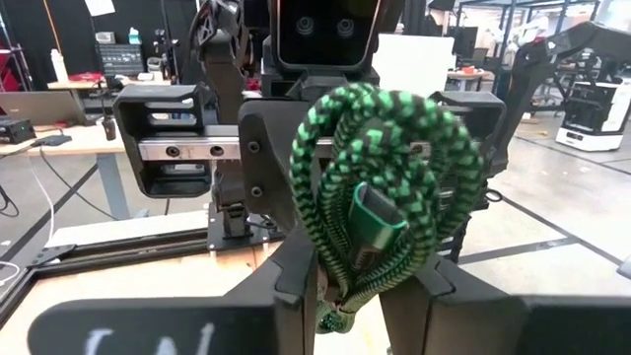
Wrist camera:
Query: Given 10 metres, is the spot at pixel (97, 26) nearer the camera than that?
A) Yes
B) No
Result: A
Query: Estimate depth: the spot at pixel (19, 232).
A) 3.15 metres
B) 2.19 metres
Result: B
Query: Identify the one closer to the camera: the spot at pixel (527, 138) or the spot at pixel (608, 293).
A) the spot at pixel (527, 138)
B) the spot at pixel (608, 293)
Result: B
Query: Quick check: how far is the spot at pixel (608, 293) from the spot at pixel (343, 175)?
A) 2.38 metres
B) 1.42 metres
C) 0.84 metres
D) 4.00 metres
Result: A
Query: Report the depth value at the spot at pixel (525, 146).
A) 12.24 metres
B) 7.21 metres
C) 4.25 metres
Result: C
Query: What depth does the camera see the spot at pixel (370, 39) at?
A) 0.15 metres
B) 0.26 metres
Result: A
